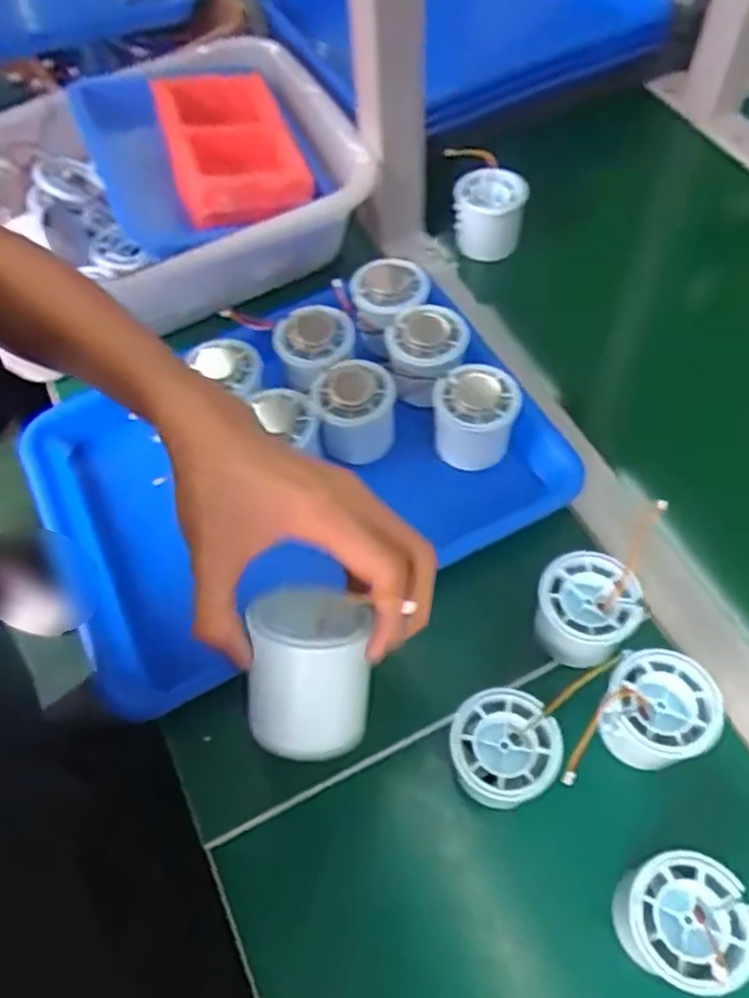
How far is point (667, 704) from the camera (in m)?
0.380
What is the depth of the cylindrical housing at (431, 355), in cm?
53.0
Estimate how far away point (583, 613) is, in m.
0.410
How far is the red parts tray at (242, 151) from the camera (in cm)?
58.1
